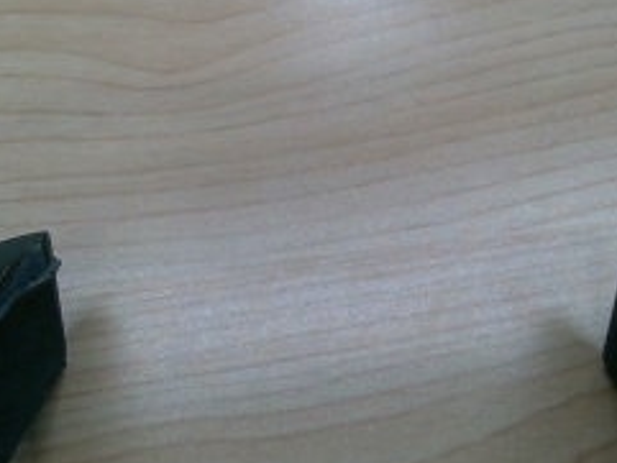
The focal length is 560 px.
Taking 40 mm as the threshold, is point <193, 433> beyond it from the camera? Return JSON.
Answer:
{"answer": true}
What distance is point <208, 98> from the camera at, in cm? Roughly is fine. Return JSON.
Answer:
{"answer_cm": 13}
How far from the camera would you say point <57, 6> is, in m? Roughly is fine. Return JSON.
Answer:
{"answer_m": 0.14}
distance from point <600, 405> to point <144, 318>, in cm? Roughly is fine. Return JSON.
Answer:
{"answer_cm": 9}
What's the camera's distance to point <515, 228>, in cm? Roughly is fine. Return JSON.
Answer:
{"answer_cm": 12}
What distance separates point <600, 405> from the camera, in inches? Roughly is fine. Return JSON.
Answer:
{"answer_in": 4}
